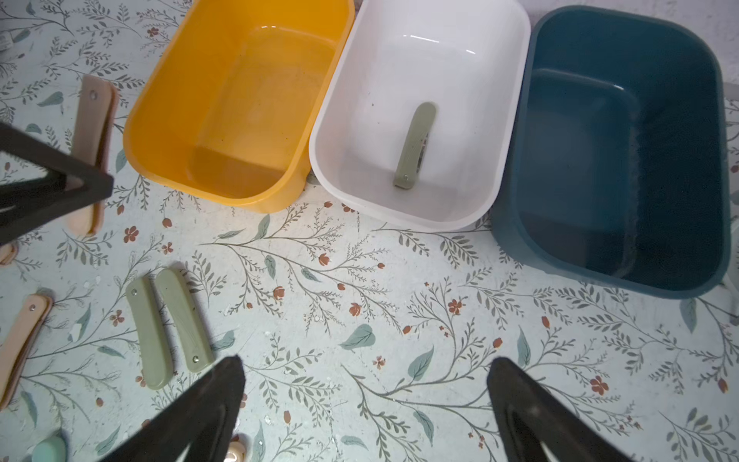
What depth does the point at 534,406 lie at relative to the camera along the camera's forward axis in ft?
0.236

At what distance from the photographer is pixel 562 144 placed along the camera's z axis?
11.30 inches

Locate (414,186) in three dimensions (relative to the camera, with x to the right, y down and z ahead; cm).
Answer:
(5.3, -4.0, 28.1)

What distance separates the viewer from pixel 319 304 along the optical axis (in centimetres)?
25.8

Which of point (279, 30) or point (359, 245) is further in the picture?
point (279, 30)

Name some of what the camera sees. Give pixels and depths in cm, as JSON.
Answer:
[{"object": "white box", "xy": [328, 132], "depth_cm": 24.7}, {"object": "dark teal box", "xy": [515, 159], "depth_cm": 21.4}]

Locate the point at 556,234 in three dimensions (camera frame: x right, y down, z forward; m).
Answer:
(0.195, 0.007, 0.264)

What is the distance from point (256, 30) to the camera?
33.0 centimetres

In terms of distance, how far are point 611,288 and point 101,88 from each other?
0.448m

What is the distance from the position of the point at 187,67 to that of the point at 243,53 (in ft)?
0.257

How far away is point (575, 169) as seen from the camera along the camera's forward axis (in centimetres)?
28.0

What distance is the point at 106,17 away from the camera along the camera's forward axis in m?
0.352

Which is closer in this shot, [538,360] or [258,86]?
[538,360]

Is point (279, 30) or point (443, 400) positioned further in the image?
point (279, 30)

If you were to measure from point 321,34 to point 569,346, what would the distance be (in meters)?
0.419

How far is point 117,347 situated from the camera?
0.254 meters

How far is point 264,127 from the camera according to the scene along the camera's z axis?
0.303m

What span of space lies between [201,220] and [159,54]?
0.228 m
